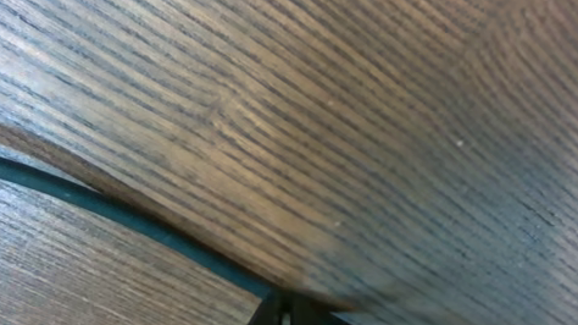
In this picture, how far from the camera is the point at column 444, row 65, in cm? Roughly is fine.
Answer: 8 centimeters.
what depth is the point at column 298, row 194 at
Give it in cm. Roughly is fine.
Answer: 9 centimeters.
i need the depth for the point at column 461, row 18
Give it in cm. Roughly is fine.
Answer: 8 centimeters.
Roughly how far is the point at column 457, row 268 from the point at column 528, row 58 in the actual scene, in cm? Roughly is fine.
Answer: 5 centimeters.
